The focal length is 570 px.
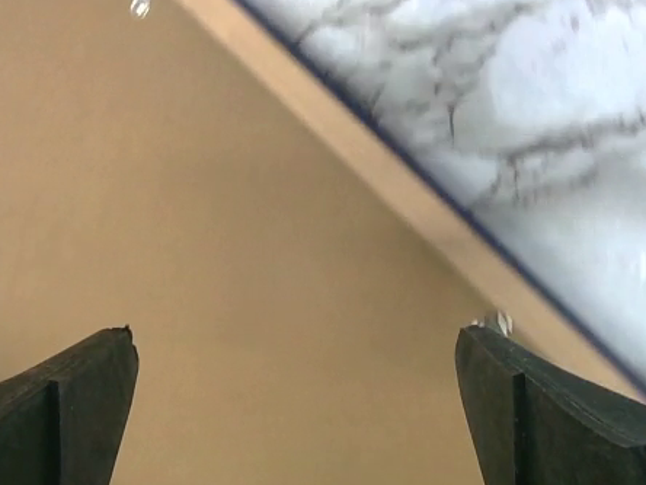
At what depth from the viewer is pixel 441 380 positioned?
255 mm

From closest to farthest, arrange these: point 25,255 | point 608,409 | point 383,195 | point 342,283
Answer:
point 608,409
point 383,195
point 342,283
point 25,255

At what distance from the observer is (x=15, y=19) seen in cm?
27.1

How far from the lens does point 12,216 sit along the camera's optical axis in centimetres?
31.0

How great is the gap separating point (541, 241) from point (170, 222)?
16.8cm

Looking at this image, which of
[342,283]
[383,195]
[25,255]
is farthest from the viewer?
[25,255]

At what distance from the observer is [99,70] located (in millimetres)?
263

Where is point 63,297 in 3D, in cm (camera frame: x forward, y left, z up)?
(31.6, 14.5, -3.1)

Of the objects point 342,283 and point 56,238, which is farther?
point 56,238

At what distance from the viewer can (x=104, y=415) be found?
0.125m

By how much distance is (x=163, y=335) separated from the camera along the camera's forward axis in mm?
300

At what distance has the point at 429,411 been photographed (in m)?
0.262

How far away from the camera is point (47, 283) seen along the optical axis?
31.7 cm

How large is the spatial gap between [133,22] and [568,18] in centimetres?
17.4

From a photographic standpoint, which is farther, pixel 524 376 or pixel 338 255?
pixel 338 255

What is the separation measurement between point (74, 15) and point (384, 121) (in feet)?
0.494

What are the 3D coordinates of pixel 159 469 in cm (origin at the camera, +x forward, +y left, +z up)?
(33.5, 9.8, -13.6)

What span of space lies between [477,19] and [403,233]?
8.5cm

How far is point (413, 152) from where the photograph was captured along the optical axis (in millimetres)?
229

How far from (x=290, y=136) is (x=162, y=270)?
100 millimetres

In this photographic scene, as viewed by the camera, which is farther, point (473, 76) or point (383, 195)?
point (383, 195)

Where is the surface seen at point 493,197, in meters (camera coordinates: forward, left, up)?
(0.224, -0.067, 0.017)

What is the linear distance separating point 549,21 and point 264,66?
0.109 m
